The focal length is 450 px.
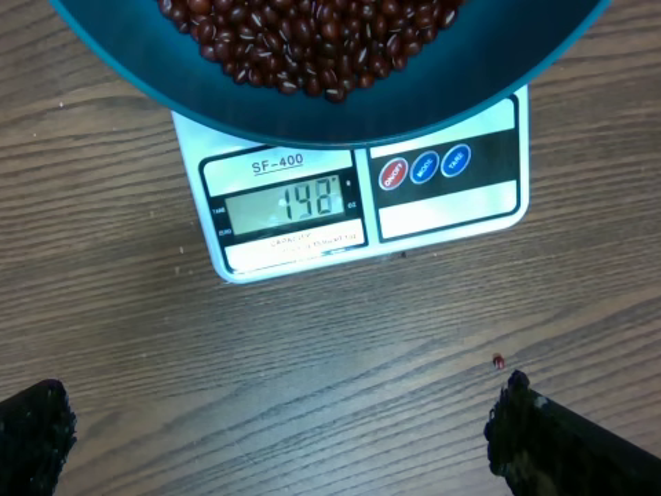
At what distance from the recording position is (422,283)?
239 millimetres

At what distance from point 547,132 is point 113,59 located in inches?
7.95

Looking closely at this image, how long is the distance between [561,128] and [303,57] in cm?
14.0

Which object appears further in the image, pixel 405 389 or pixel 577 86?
pixel 405 389

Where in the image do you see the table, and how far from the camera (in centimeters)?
(55,276), 21.6 centimeters

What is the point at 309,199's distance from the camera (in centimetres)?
20.5

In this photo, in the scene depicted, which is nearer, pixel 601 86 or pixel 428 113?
pixel 428 113

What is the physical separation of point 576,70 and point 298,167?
0.143 meters

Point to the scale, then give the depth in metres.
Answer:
[453, 193], 0.214 metres

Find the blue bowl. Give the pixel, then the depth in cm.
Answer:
(475, 95), 12.6 cm

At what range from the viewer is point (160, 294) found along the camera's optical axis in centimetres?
22.4

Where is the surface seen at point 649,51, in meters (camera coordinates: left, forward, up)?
(-0.152, 0.226, 0.094)

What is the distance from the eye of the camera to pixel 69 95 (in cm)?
19.8

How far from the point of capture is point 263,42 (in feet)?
0.521

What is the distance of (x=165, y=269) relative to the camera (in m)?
0.222

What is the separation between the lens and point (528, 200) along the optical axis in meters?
0.220

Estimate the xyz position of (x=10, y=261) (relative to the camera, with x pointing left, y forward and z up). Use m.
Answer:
(0.162, 0.211, -0.007)

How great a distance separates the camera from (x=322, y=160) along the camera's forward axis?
0.655 ft

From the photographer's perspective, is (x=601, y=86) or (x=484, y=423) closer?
(x=601, y=86)

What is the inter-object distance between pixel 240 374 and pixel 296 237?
0.280ft
